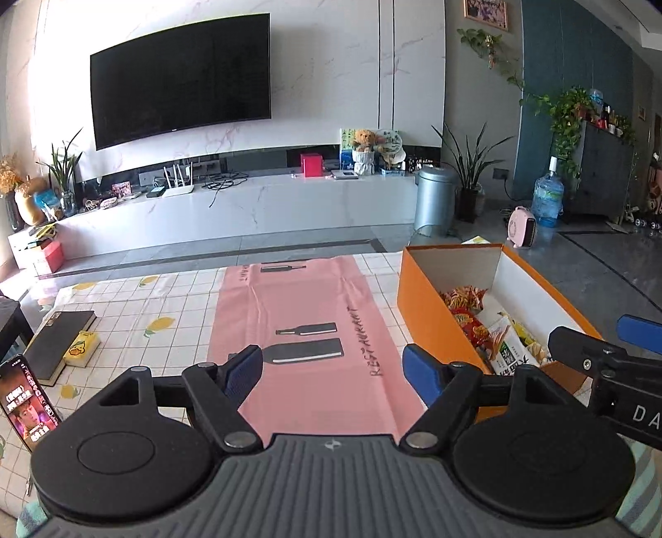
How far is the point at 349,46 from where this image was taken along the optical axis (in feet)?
5.18

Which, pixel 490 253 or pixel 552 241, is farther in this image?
pixel 552 241

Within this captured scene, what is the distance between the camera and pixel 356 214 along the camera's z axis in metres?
1.95

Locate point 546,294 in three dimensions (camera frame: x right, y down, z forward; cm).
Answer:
(35.4, 2.9, 42.1)

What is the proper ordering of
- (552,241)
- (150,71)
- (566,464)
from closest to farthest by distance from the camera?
1. (566,464)
2. (150,71)
3. (552,241)

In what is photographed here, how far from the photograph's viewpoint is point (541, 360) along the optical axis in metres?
0.34

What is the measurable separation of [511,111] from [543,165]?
63.5cm

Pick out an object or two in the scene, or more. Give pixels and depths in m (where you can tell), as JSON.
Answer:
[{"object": "grey bin", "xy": [432, 201], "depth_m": 1.770}, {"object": "lit phone", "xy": [27, 402]}, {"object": "pink mat", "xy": [306, 327], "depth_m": 0.517}, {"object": "yellow pack", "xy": [83, 350], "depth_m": 0.404}, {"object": "orange box", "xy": [430, 327], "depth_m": 0.412}, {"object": "white checked cloth", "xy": [166, 306], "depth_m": 0.560}]

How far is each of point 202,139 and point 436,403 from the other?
82.59 inches

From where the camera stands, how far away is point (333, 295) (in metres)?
0.60

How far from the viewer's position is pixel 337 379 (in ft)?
1.38

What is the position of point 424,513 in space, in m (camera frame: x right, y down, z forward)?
(0.016, 0.040, 0.039)

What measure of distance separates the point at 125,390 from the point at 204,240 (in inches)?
75.78

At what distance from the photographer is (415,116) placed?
6.267 feet

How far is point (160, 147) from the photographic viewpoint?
5.561ft

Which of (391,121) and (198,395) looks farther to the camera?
(391,121)

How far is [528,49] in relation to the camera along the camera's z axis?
5.403ft

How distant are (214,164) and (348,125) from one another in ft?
3.05
